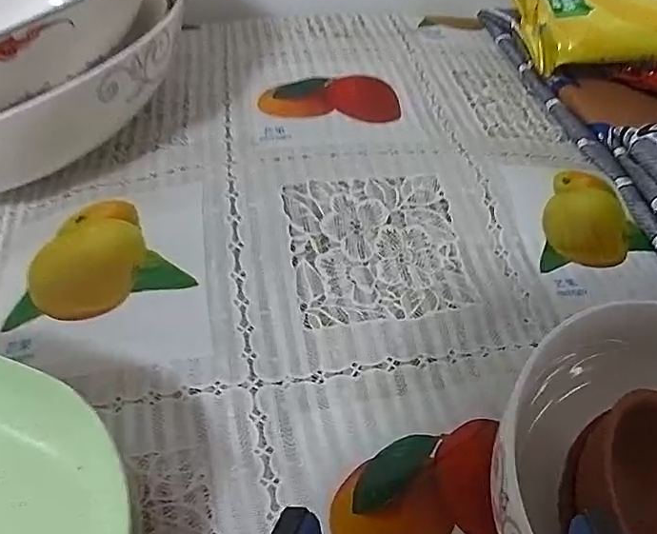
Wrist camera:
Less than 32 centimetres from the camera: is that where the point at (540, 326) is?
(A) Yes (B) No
A
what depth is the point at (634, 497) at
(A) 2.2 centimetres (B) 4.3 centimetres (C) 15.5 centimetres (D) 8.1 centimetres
C
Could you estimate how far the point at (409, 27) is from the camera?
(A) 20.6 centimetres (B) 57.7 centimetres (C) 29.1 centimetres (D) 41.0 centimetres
D
